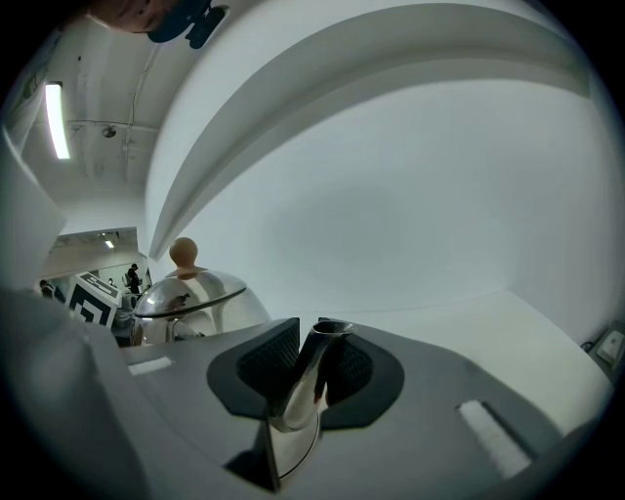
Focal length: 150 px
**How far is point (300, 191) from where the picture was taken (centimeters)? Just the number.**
40.3

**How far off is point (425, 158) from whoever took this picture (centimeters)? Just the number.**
24.7

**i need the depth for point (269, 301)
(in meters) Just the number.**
0.543

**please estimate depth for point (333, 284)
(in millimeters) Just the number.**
402

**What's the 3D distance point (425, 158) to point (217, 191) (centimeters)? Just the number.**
78.6

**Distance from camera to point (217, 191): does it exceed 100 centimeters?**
no

